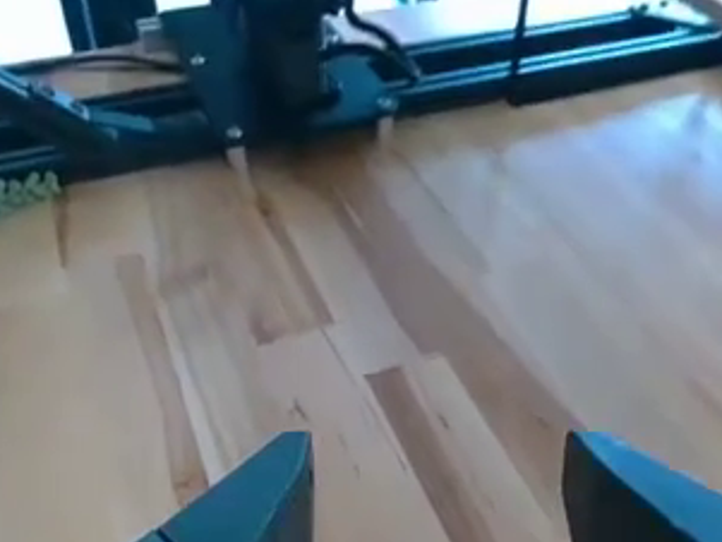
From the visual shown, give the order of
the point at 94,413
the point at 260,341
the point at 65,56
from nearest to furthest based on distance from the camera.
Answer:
the point at 94,413
the point at 260,341
the point at 65,56

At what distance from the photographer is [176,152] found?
0.53 metres

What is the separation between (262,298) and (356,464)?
0.398ft

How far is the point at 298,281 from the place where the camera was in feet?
1.45

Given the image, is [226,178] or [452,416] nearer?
[452,416]

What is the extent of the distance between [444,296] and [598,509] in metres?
0.34

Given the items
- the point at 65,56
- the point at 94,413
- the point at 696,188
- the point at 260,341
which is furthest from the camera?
the point at 65,56

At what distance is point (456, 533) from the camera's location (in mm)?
322

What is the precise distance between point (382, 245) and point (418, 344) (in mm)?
82

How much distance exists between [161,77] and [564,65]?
308mm

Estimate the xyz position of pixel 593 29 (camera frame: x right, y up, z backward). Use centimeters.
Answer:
(19.3, 19.9, -65.3)

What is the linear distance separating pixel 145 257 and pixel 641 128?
36.5 cm

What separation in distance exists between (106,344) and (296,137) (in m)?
0.20

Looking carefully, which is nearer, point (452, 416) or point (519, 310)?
point (452, 416)

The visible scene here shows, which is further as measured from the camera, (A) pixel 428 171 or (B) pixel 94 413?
(A) pixel 428 171

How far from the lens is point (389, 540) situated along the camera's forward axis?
32.0cm

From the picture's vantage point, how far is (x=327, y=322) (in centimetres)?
41.9

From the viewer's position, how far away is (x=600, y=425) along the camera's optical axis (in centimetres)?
36.7

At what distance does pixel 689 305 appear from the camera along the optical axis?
432 millimetres

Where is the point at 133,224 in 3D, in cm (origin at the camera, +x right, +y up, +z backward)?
(-13.9, 2.8, -47.9)

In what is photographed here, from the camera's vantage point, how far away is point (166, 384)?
0.38 meters

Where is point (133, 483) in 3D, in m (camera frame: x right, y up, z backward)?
(-0.101, -0.094, -0.339)

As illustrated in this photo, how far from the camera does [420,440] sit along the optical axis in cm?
35.9
